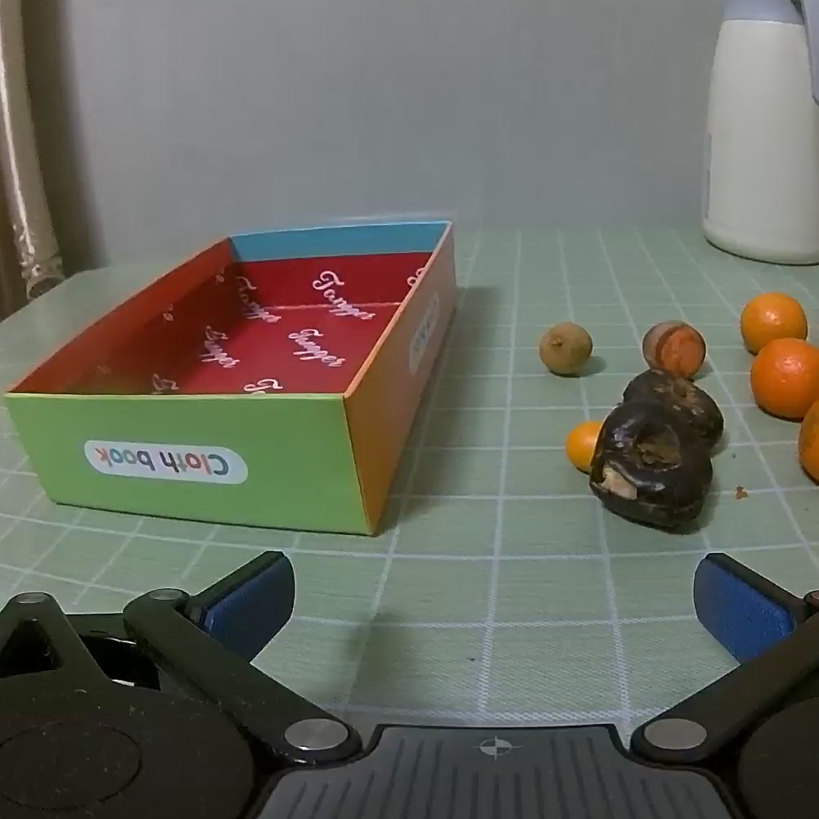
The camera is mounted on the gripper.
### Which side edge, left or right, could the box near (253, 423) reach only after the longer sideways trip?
Right.

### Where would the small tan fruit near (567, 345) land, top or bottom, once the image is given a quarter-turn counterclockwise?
Top.

